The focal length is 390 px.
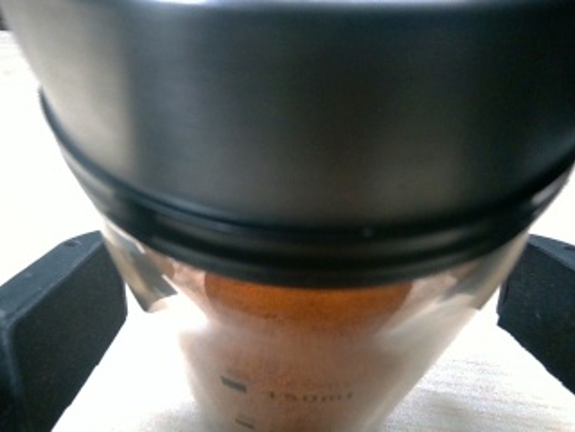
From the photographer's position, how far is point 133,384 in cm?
14.2

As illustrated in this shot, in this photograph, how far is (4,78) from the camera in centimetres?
26.2

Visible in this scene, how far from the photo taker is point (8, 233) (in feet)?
0.587

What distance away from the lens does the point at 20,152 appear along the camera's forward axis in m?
0.215

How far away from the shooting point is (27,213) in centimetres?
18.7
